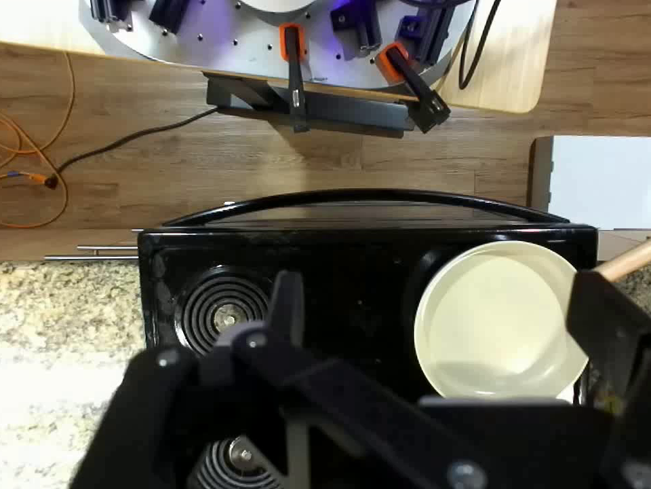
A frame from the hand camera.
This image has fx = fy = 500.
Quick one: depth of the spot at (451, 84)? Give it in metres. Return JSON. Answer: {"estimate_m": 0.597}
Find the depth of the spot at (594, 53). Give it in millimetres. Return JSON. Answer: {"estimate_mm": 1607}
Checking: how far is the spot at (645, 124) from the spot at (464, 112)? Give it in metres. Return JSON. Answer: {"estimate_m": 0.613}
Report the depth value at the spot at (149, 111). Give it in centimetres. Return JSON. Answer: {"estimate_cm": 167.8}
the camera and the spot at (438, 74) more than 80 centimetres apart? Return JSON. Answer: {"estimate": false}
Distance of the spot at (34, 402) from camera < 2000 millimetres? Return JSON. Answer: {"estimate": true}
